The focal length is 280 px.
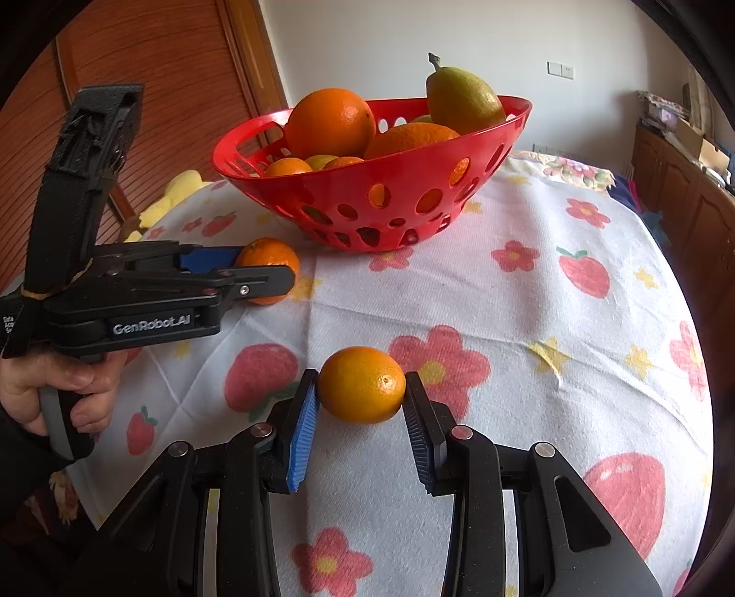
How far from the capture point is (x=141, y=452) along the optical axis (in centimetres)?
12.4

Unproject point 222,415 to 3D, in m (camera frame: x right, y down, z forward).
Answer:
(-0.079, 0.064, 0.139)

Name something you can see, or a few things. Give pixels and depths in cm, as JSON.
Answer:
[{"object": "red basket", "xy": [368, 184], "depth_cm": 11.9}, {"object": "pear", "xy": [464, 99], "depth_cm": 14.8}]

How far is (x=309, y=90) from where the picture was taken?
164.1 centimetres

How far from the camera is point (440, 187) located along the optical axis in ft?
0.426

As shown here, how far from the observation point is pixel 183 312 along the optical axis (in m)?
0.096

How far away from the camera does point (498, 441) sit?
0.106 meters

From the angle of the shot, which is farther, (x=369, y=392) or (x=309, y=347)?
(x=309, y=347)

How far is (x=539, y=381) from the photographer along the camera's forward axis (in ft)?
0.393

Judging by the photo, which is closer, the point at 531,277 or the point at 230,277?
the point at 230,277

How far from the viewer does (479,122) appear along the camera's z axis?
0.509ft

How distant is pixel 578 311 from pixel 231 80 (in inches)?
50.92

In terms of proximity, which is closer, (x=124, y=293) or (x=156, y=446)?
(x=124, y=293)

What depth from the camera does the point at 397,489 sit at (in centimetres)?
10.2

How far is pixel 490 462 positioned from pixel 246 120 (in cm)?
130.3

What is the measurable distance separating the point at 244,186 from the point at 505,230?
191 millimetres

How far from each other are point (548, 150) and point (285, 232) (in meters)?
1.960

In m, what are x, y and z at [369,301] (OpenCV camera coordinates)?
(0.005, -0.001, 0.177)
